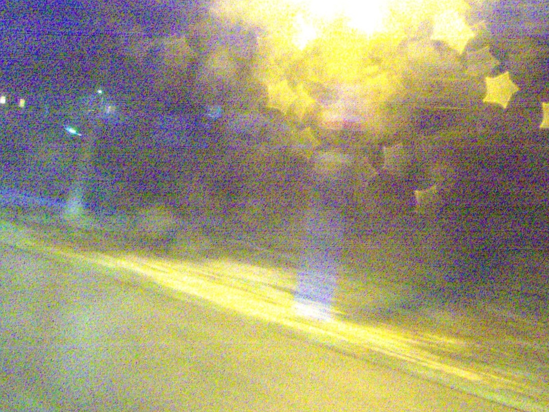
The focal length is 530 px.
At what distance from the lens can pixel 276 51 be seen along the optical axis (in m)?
5.62

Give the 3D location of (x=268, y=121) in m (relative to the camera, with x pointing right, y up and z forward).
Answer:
(-0.24, 4.29, 28.19)

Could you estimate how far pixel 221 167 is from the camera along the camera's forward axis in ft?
98.4

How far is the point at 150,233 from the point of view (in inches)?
594

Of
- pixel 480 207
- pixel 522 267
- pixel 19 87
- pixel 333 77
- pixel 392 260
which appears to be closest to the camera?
pixel 333 77

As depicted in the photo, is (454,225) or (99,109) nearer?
(454,225)

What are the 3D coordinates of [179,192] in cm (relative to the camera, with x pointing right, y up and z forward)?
(-520, 75, 3088)

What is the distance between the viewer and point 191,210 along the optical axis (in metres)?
26.1

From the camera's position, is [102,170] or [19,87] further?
[102,170]

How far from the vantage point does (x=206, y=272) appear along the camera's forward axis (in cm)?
841

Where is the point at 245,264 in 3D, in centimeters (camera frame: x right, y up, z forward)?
(-50, -105, 1009)

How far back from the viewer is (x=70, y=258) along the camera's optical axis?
802 centimetres

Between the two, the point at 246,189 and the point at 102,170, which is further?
the point at 102,170

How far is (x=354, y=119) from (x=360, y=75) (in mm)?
482

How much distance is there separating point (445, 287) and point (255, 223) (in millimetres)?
8016

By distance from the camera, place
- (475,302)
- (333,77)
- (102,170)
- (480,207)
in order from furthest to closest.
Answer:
(102,170) → (480,207) → (475,302) → (333,77)

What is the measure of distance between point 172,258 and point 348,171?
5.39m

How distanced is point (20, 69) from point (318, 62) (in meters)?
9.91

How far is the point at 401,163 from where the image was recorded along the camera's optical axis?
15146 mm

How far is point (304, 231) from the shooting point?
13.6 m

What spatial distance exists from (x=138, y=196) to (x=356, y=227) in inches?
851

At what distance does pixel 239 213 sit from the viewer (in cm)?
1828

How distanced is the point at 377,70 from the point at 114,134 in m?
34.9
